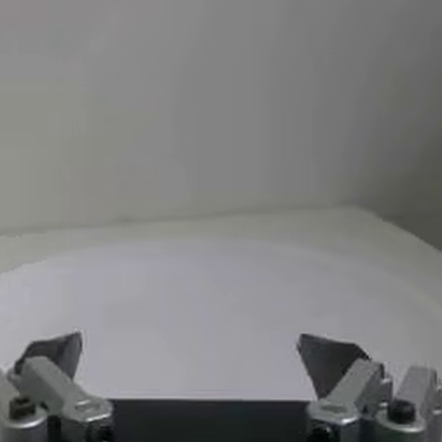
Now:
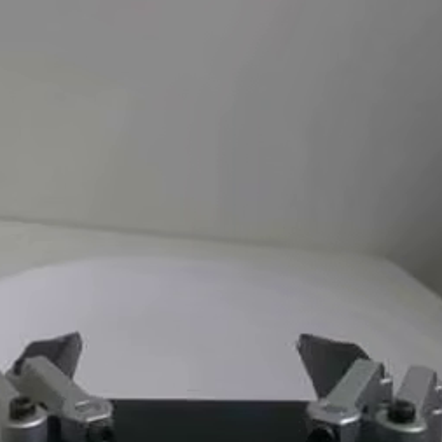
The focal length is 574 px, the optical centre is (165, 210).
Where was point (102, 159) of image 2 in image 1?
[58, 157]
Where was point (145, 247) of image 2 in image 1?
[116, 236]
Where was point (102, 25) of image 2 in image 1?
[32, 23]
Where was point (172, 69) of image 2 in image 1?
[110, 54]
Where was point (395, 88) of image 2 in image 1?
[337, 33]
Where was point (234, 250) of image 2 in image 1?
[206, 224]
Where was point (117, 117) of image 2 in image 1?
[66, 113]
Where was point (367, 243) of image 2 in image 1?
[338, 193]
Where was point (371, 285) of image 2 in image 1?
[344, 234]
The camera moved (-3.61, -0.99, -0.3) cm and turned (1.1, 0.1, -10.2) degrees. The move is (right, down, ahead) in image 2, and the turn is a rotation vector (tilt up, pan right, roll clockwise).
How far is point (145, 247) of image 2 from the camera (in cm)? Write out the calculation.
Same point in image 1: (116, 236)
Lens distortion: small
With the camera's turn undone = (116, 236) rotated by (-1.1, -0.1, 10.2) degrees = (110, 238)
Shift in x = 110 - 145 = -35 px
Pixels from centre = 110 - 165 = -55 px
Depth = (focal length × move right - pixels from centre × move ahead) / shift = (574 × (-3.61) - (-55) × (-0.3)) / (-35) = (-2072.14 - 16.5) / (-35) = -2088.64 / (-35) = 59.7 cm
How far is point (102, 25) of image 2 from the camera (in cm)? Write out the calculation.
Same point in image 1: (32, 23)
Lens distortion: small
With the camera's turn undone = (32, 23) rotated by (-1.1, -0.1, 10.2) degrees = (66, 14)
Shift in x = 66 - 102 = -36 px
Pixels from centre = 66 - 165 = -99 px
Depth = (focal length × move right - pixels from centre × move ahead) / shift = (574 × (-3.61) - (-99) × (-0.3)) / (-36) = (-2072.14 - 29.7) / (-36) = -2101.84 / (-36) = 58.4 cm
